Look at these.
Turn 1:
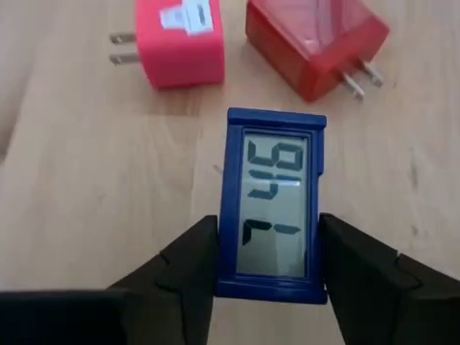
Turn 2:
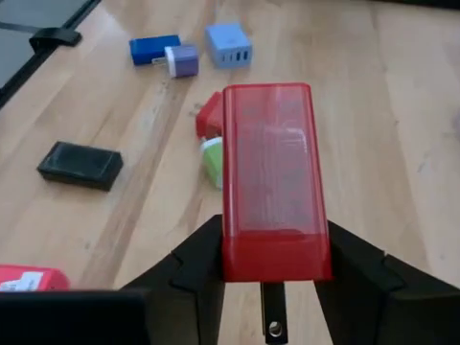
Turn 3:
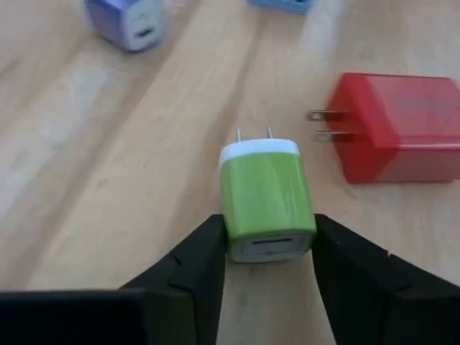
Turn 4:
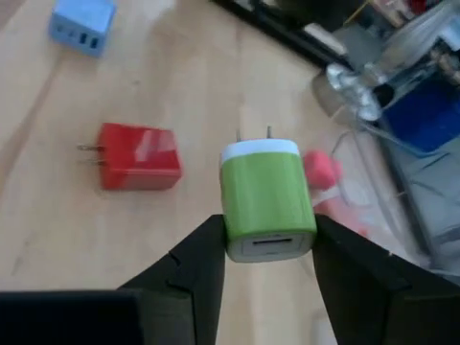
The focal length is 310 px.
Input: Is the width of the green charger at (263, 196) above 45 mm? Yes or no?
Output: no
